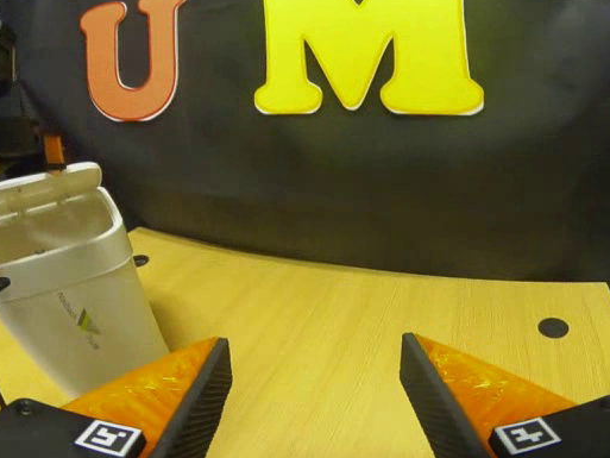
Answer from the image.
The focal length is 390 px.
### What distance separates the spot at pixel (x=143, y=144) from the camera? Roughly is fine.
Approximately 700 mm.

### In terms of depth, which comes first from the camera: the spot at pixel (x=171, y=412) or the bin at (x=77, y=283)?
The spot at pixel (x=171, y=412).

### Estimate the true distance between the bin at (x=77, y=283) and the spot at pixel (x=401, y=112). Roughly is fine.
Approximately 494 mm.

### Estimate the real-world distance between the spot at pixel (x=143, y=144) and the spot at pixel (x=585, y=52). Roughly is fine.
Approximately 800 mm.

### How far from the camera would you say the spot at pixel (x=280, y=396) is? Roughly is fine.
Approximately 489 mm.

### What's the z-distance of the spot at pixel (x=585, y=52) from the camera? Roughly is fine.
Approximately 366 mm.

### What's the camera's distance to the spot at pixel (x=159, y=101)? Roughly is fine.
Approximately 643 mm.

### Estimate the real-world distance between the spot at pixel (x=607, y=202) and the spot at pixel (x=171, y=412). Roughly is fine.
Approximately 664 mm.

